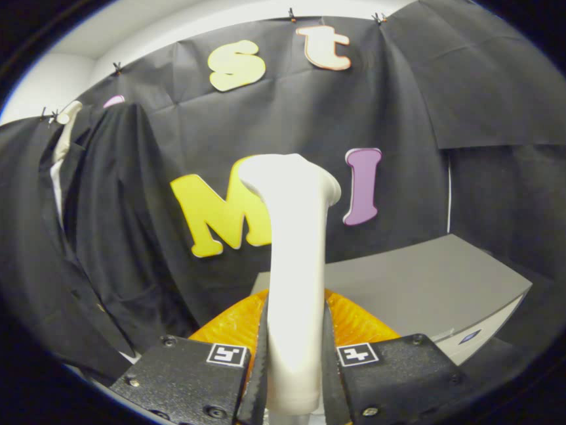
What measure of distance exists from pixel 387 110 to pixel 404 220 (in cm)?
49.4

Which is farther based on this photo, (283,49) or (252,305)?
(283,49)

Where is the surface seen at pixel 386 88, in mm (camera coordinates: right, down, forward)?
(378, -532, 583)

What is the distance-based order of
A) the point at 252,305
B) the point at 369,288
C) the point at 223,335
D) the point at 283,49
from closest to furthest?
the point at 223,335, the point at 252,305, the point at 369,288, the point at 283,49

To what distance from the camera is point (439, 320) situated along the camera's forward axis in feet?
0.668

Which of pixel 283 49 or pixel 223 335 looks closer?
pixel 223 335

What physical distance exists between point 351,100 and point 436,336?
0.783 meters

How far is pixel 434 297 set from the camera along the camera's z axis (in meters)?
0.256

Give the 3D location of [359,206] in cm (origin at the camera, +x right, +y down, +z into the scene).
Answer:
(27.3, -2.3, 72.0)

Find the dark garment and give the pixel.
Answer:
[119, 229]

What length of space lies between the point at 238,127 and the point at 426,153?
0.670 m

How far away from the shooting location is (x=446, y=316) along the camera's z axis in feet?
0.667

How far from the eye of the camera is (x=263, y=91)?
0.609m

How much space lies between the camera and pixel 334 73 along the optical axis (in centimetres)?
57.3

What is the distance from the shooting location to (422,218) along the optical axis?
27.07 inches

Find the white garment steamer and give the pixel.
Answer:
(296,255)

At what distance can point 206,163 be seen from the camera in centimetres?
65.0

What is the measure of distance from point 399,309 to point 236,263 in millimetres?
583

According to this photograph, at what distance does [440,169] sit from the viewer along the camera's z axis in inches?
23.34
